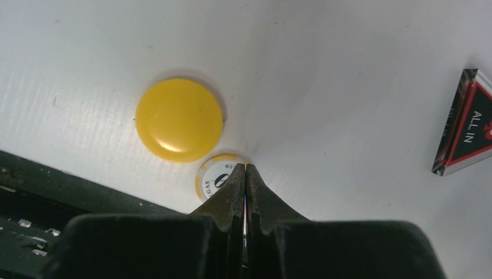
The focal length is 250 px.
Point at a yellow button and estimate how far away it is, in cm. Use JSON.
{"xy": [179, 119], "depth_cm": 14.5}
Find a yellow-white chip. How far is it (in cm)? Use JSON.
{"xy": [214, 177], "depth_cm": 16.1}
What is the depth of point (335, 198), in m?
0.174
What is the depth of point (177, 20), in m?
0.135
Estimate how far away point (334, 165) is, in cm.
16.7
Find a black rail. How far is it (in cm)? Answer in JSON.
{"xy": [58, 192], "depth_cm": 17.3}
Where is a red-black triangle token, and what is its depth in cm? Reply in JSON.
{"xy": [467, 125], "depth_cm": 16.0}
